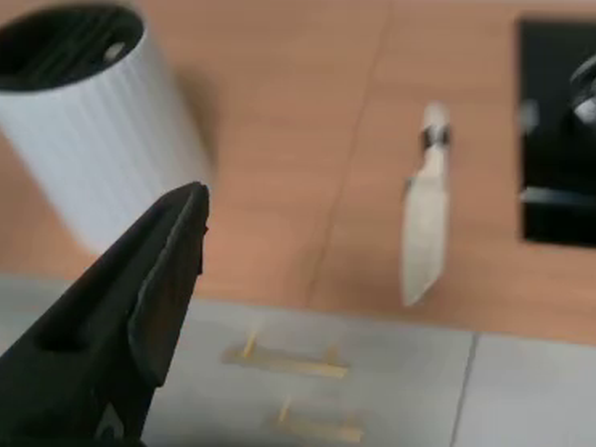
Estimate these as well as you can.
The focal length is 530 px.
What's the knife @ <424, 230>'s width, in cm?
4.0 cm.
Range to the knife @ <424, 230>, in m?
0.475 m.
